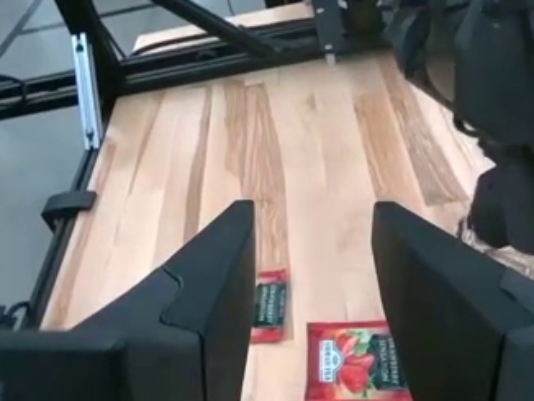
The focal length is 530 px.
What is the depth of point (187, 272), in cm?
7.3
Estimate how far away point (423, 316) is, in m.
0.080
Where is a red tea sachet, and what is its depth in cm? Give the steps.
Pixel: (271, 280)
Endpoints: (266, 341), (273, 270)
Apparent size = √((273 − 266)² + (341 − 270)²) = 71 px
True size ≈ 6.1 cm
Depth = focal length × true size ÷ apparent size = 530 × 6.1 ÷ 71 = 45.5 cm
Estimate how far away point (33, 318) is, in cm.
48.7
